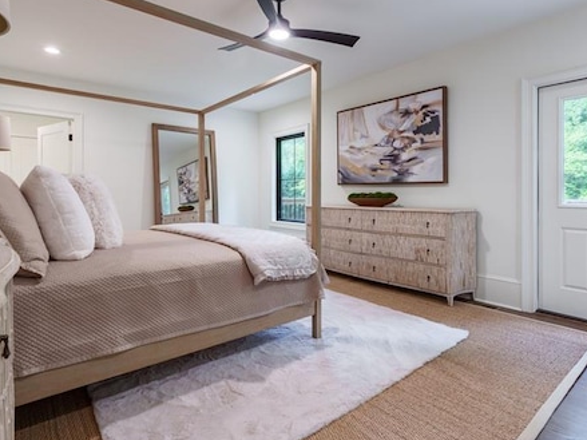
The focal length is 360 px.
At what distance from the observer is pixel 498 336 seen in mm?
2562

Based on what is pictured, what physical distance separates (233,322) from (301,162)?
3821mm

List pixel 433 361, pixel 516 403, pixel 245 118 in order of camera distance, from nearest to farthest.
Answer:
1. pixel 516 403
2. pixel 433 361
3. pixel 245 118

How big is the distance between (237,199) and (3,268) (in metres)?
5.17

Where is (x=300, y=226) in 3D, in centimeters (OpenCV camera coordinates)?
(10, 8, 544)

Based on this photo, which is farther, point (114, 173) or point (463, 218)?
point (114, 173)

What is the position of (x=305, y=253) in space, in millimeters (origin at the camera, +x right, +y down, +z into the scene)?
(78, 205, 2319)

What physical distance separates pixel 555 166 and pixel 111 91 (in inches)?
194

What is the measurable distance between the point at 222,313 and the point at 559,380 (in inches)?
72.9

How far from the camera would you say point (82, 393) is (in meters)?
1.89

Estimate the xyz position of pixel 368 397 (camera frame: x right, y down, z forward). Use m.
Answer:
(0.37, 0.86, 1.81)

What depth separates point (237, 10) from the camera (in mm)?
2594

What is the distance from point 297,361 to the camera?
7.10 ft

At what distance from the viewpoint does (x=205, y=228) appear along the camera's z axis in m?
2.97

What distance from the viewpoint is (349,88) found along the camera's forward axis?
14.8ft

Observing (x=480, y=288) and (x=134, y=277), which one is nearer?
(x=134, y=277)

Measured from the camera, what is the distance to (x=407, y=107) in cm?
381

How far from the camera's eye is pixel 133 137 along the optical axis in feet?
15.3

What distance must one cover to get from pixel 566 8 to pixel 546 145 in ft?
3.45

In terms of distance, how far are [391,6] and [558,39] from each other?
1418 millimetres

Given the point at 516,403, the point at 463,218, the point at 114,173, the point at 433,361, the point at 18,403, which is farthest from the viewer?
the point at 114,173

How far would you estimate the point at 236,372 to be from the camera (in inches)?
80.4

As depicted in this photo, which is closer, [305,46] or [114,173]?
[305,46]
